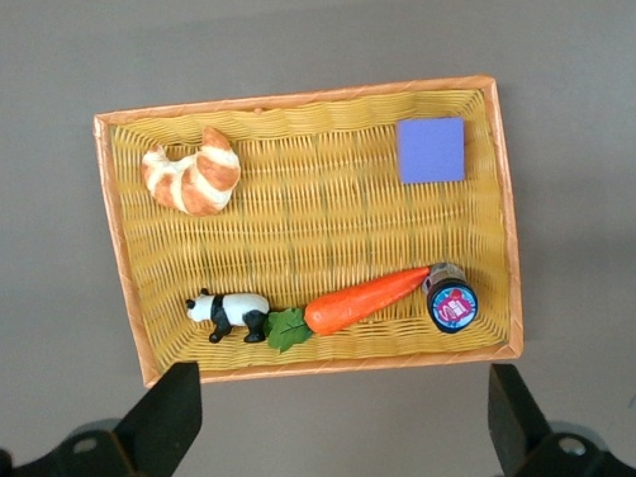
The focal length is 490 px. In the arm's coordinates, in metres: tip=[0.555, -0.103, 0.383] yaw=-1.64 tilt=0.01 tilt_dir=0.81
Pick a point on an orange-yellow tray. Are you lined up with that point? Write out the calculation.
Orange-yellow tray: at (309, 99)
Going straight down, the gripper lands at: (369, 235)
Gap right in the image ~ -0.052 m
Gap up in the image ~ 0.141 m
Image right, in the arm's axes = (cos(yaw), sin(yaw)) = (cos(-1.64), sin(-1.64)) = (-0.069, -0.998)
Image up, in the arm's axes = (-sin(yaw), cos(yaw)) = (0.998, -0.069)
Move = gap right * image right + gap up * image up = -0.052 * (-0.069, -0.998) + 0.141 * (0.998, -0.069) = (0.144, 0.042) m
New position = tip + move = (0.555, -0.103) + (0.144, 0.042) = (0.699, -0.061) m
Length of the move = sqrt(0.144**2 + 0.042**2) = 0.150 m
Lined up (within 0.02 m)? 0.150 >= 0.02, so no
